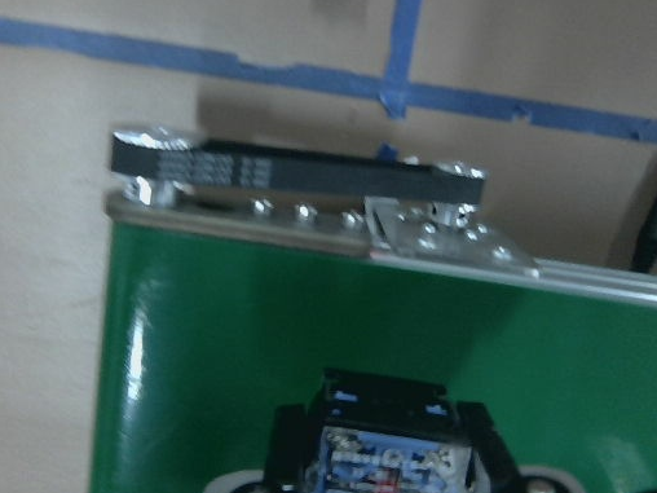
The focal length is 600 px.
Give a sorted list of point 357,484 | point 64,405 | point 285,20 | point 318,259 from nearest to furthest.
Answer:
point 357,484, point 318,259, point 285,20, point 64,405

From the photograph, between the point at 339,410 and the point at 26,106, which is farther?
the point at 26,106

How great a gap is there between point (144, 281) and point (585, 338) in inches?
5.41

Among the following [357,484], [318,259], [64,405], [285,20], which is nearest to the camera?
[357,484]

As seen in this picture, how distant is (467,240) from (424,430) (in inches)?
3.17

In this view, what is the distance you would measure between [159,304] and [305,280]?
45 millimetres

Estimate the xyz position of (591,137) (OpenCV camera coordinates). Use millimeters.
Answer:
(108, -45, 245)

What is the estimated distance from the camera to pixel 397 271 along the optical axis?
182 millimetres

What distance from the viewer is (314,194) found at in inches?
7.45

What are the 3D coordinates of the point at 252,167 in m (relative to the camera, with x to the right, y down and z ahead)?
(-0.023, -0.024, 0.180)

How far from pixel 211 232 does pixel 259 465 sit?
0.261ft

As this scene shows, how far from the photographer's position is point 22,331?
264 mm

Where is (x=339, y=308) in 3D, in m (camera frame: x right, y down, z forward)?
(0.003, 0.019, 0.185)

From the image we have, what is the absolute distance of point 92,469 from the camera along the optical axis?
0.666ft

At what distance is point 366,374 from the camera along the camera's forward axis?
0.169 meters

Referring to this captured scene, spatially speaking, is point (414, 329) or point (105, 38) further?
point (105, 38)

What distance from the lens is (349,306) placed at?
185 mm

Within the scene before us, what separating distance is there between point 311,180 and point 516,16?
11.3 cm

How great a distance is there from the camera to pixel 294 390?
0.630 feet

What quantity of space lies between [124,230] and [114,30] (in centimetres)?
9.5

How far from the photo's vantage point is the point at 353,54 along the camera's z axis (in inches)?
9.15

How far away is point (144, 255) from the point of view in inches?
7.05
